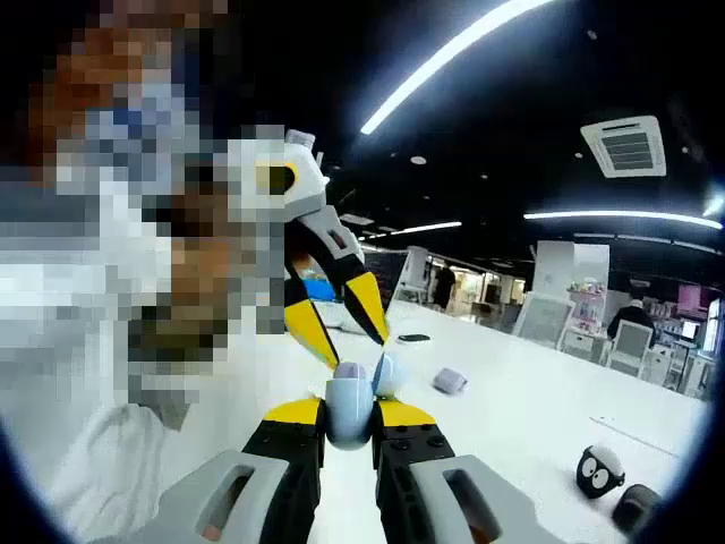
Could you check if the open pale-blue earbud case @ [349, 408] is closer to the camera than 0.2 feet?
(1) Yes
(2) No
2

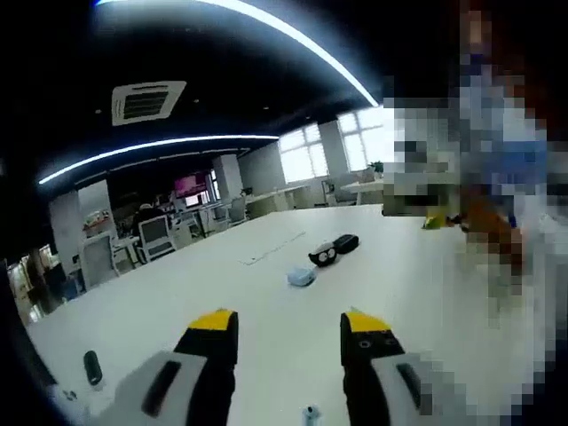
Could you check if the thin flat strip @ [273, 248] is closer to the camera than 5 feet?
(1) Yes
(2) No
1

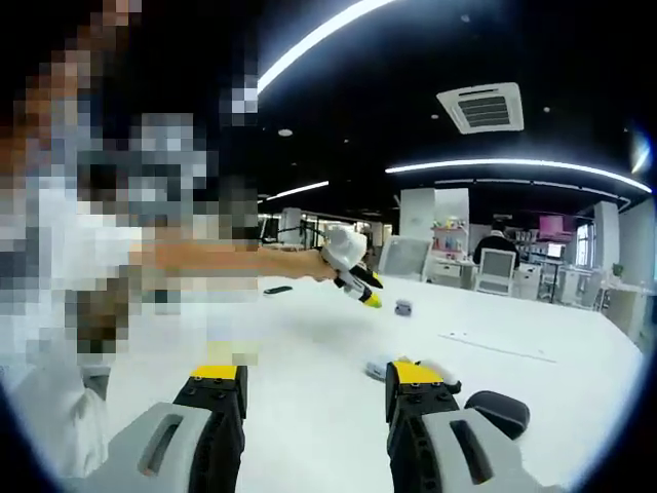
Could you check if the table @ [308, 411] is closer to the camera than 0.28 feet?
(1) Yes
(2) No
2

